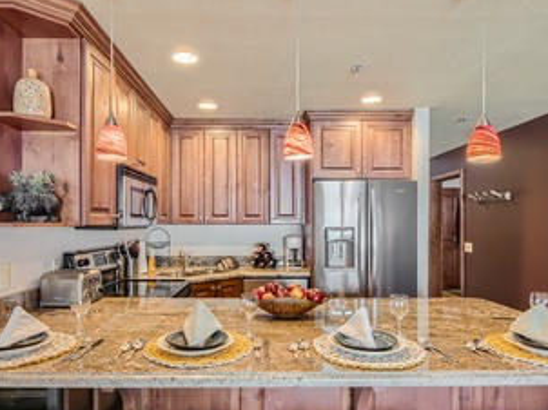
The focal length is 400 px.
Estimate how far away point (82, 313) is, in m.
1.622
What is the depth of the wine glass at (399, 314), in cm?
164.0
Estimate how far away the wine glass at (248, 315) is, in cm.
163.5
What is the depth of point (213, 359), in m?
1.335
